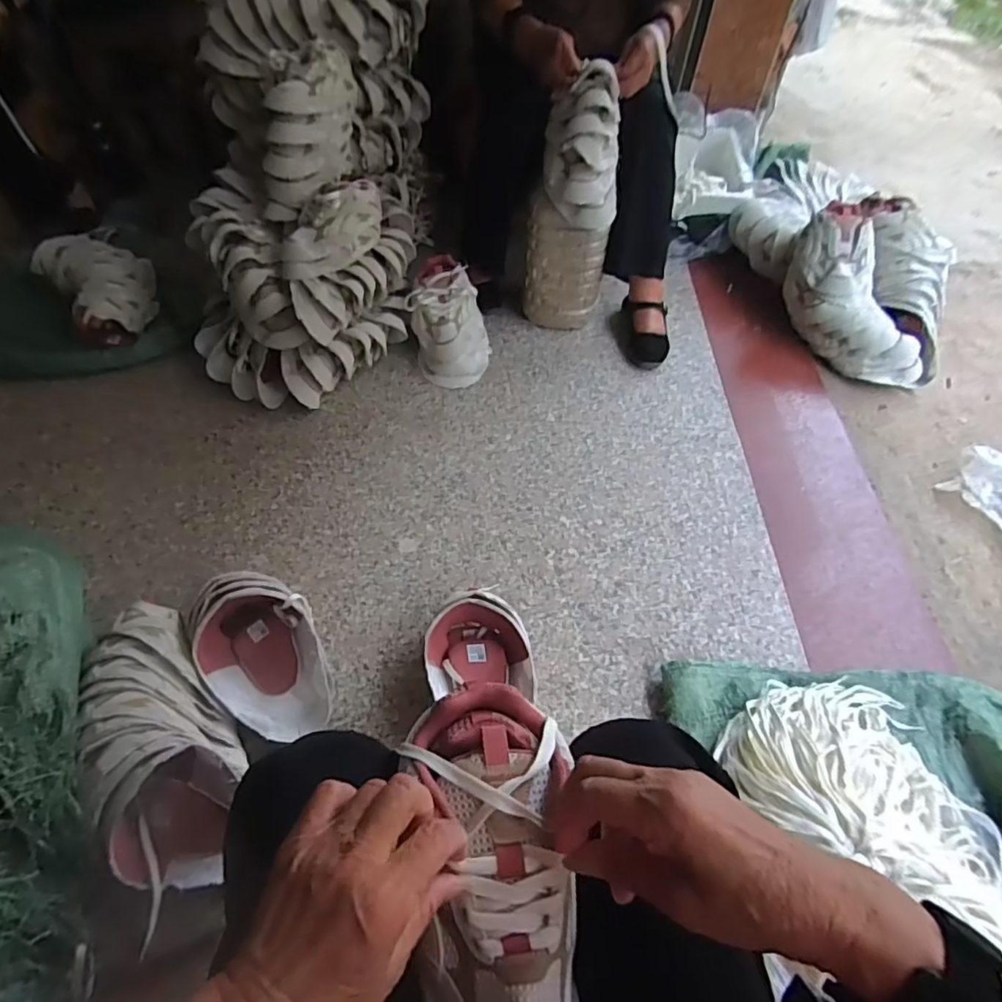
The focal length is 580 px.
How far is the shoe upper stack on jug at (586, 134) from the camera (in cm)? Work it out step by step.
Opposite edges: (587, 61), (579, 229)
True span ≈ 32.7 cm
Apparent span = sqrt((587 - 579)^2 + (229 - 61)^2) = 168 px
Distance from the camera = focal length * true span / apparent span = 580 * 32.7 / 168 = 112.9 cm
